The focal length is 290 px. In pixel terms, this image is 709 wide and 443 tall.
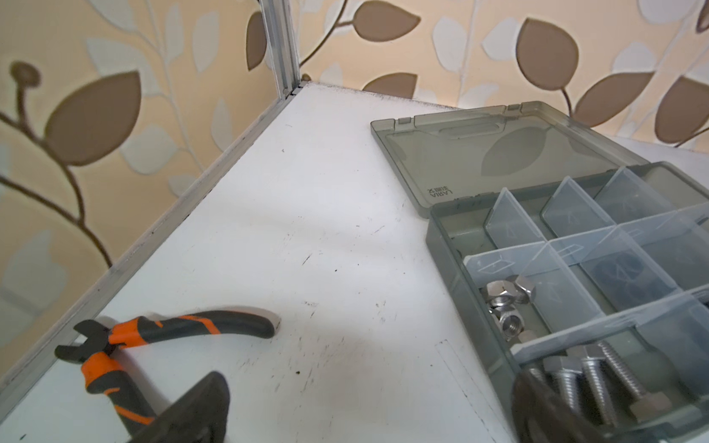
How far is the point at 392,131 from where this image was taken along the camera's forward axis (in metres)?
0.42

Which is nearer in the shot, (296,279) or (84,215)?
(296,279)

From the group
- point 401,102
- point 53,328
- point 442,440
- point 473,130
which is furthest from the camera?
point 401,102

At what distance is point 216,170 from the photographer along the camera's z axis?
1.444 ft

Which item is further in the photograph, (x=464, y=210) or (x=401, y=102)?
(x=401, y=102)

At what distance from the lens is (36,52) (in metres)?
0.24

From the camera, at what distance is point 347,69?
532 mm

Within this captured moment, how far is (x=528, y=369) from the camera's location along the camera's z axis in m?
0.20

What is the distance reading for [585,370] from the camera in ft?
0.65

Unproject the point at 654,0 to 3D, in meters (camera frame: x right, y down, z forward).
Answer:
(0.400, -0.276, 0.357)

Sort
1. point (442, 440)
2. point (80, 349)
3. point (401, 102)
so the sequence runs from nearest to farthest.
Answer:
point (442, 440) → point (80, 349) → point (401, 102)

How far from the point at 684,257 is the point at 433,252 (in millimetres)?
227

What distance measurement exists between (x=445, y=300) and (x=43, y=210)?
36.0cm

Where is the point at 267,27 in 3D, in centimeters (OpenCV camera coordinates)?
(-14.6, -30.9, 49.9)

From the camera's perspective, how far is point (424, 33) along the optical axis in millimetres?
454

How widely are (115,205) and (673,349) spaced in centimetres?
52.8

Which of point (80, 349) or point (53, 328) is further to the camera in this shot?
point (53, 328)

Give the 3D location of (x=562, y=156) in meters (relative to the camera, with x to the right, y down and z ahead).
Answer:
(0.286, -0.084, 0.374)

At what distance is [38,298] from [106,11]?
25.2 cm

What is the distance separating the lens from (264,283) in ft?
0.88

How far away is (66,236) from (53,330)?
86 mm

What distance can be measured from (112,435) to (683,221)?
1.570 feet

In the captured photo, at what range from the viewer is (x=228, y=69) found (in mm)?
435
